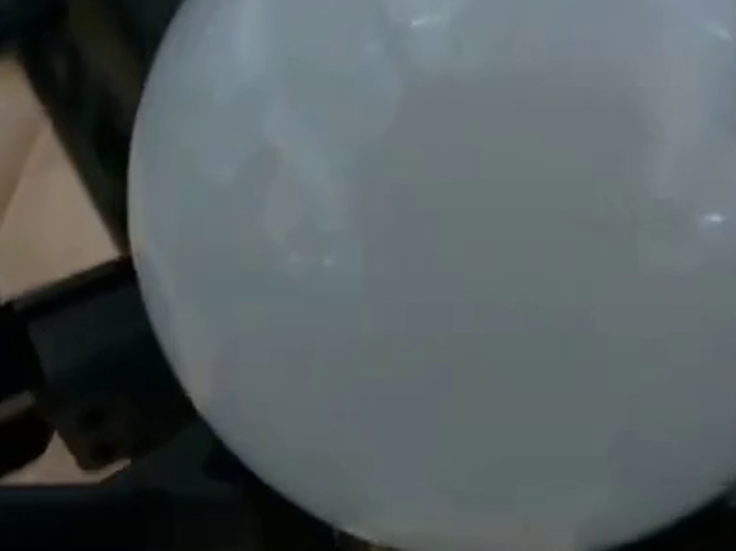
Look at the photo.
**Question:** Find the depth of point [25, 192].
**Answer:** Roughly 11.4 inches.

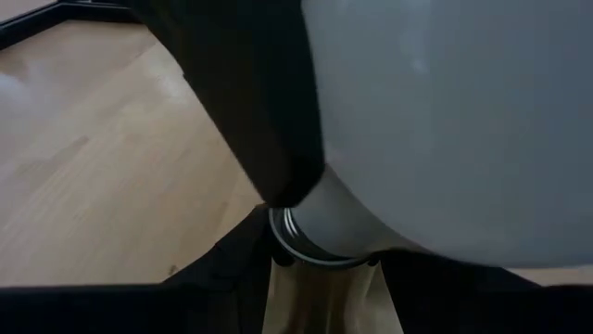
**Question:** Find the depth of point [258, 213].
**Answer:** Roughly 3.9 inches.

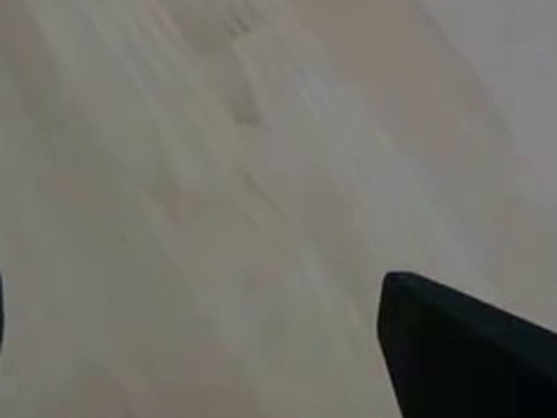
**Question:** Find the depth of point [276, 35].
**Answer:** Roughly 10.7 inches.

